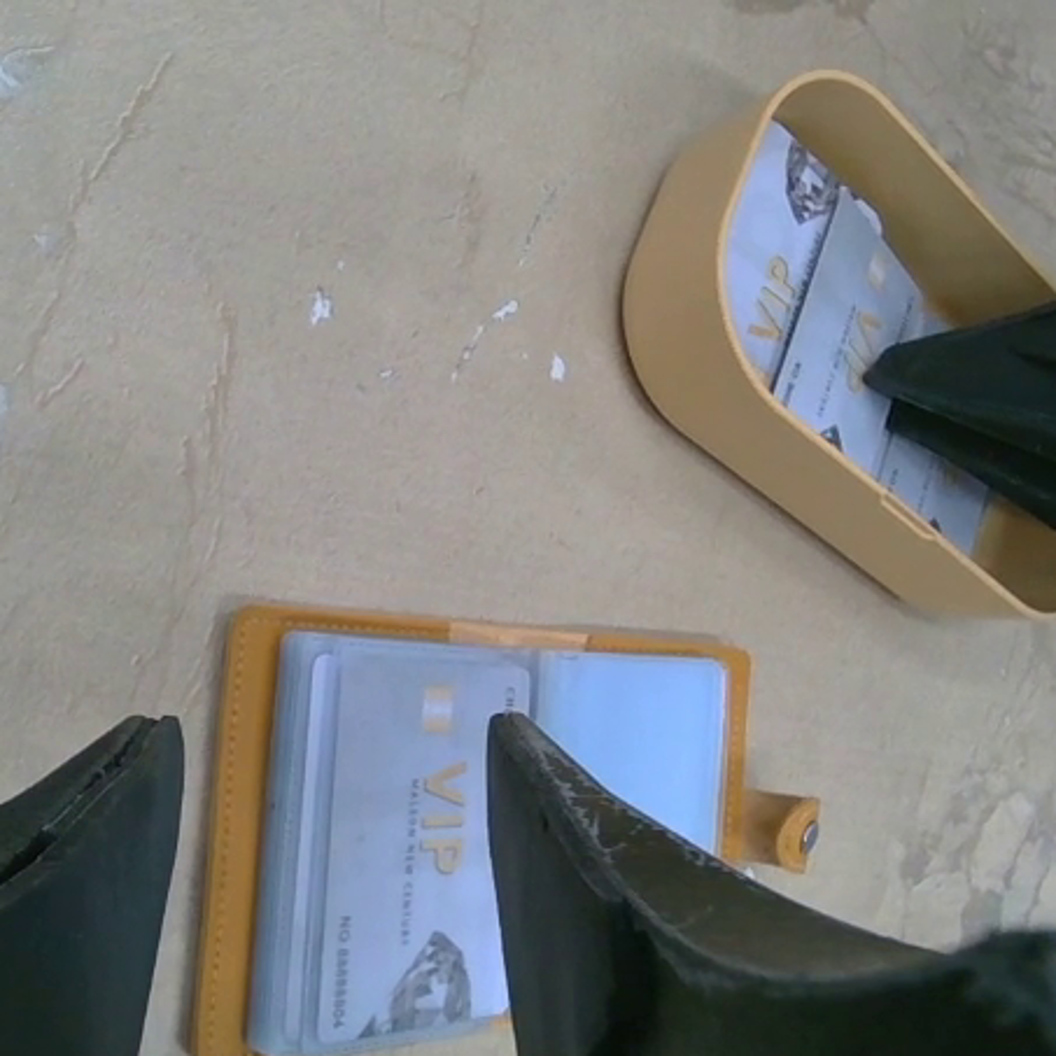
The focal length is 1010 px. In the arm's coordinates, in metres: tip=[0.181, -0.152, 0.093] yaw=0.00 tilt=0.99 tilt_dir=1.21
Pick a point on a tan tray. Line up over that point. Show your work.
Tan tray: pixel (1017, 548)
Where the gripper would land: (167, 704)
Error right in the picture ≈ 0.290 m
Error up in the picture ≈ 0.046 m
Picture right, in the arm's axes = (cos(yaw), sin(yaw)) = (cos(0.00), sin(0.00)) = (1.000, 0.000)
Picture up, in the arm's axes = (-sin(yaw), cos(yaw)) = (0.000, 1.000)
Move = error right × picture right + error up × picture up = 0.290 × (1.000, 0.000) + 0.046 × (0.000, 1.000) = (0.290, 0.046) m
Goal = tip + move = (0.181, -0.152) + (0.290, 0.046) = (0.471, -0.106) m
Distance to move = √(0.290² + 0.046²) = 0.294 m
Already lined up (within 0.02 m)? 0.294 ≥ 0.02, so no
